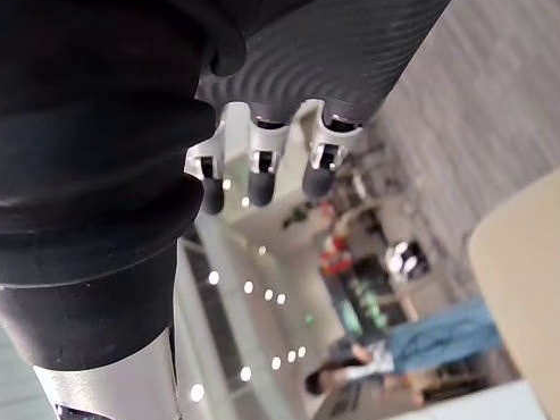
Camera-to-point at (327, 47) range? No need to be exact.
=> ~7 cm
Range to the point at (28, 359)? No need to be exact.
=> ~5 cm
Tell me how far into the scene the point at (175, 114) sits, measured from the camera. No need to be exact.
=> ~4 cm
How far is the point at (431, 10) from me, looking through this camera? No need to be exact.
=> ~8 cm
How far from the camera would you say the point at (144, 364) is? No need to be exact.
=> ~6 cm
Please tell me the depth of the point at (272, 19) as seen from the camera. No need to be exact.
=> ~6 cm
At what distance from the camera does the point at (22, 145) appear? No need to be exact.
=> ~4 cm
